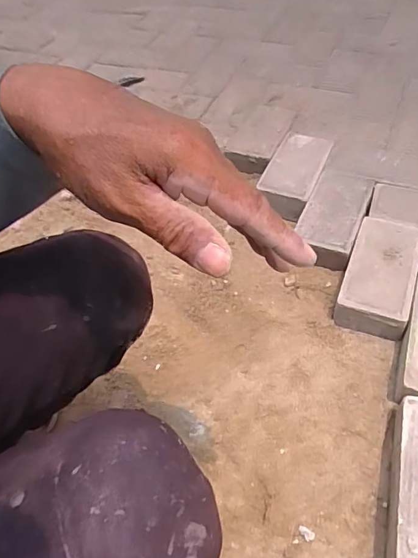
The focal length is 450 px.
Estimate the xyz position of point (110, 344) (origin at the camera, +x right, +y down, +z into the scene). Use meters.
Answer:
(-0.080, 0.053, 0.371)

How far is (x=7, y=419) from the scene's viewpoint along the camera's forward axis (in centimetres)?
36.6

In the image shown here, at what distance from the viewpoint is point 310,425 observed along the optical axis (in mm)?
611

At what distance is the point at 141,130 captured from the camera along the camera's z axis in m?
0.215

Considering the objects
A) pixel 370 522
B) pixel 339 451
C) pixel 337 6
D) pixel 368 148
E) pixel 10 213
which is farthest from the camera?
pixel 337 6

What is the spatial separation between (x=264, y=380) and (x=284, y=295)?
0.156 meters

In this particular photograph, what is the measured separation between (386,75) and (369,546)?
1053 millimetres

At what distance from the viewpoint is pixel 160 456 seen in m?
0.240

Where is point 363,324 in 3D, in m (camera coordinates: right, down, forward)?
(0.239, 0.070, 0.675)

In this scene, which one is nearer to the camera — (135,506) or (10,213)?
(135,506)

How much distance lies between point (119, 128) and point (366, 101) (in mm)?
991

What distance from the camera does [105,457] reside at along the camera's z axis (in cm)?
22.9

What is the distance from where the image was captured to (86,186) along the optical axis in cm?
22.4

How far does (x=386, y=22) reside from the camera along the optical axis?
1.287 metres

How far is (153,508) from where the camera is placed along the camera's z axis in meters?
0.222

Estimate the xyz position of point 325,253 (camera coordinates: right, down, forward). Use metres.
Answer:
(0.198, -0.043, 0.744)

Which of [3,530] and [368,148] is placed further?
[368,148]

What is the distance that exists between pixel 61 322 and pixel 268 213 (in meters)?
0.197

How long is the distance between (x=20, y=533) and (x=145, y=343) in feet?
1.591

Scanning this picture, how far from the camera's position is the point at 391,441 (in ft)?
1.916

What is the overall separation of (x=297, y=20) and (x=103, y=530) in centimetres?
153.3

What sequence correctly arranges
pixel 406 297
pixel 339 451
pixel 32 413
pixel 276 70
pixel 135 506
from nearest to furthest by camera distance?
pixel 135 506
pixel 32 413
pixel 339 451
pixel 406 297
pixel 276 70

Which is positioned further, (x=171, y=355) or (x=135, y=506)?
(x=171, y=355)
